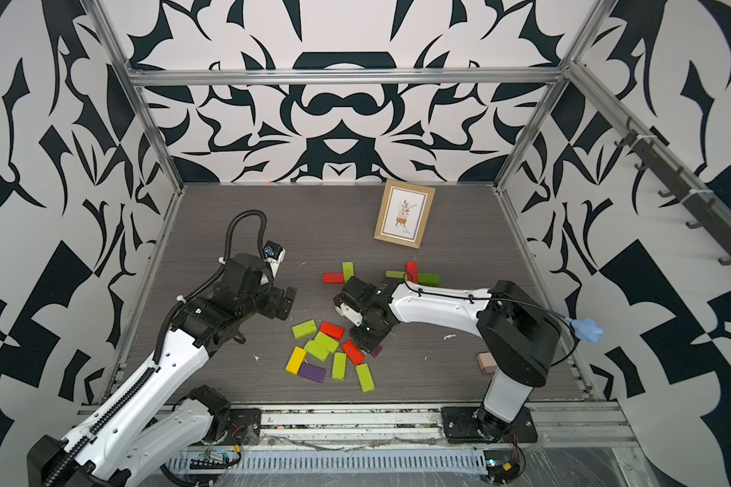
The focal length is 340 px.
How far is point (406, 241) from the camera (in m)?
1.052
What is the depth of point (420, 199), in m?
1.010
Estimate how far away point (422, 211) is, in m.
1.012
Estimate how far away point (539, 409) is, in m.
0.792
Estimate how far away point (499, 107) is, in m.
1.043
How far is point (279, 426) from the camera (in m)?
0.764
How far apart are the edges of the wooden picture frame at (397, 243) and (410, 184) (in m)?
0.188
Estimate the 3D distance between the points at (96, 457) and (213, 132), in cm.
91.1
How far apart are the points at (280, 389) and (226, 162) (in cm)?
76.1
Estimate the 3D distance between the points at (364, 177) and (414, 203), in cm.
28.3
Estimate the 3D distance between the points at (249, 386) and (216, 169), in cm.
74.1
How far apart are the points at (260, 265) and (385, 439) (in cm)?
49.6
